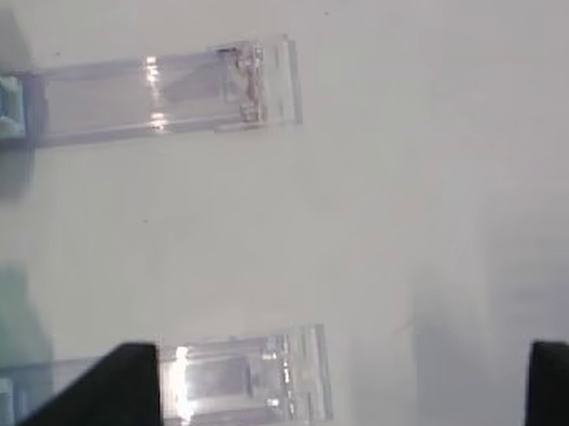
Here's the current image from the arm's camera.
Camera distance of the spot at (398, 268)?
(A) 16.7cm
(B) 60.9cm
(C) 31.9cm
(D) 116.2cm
(C)
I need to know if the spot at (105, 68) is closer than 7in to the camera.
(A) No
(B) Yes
(A)
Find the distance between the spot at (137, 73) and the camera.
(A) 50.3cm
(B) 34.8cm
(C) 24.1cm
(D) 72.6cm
(B)
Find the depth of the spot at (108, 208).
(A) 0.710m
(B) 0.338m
(B)
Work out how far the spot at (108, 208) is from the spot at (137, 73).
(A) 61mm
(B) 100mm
(A)
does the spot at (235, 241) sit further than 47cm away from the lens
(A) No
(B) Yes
(A)
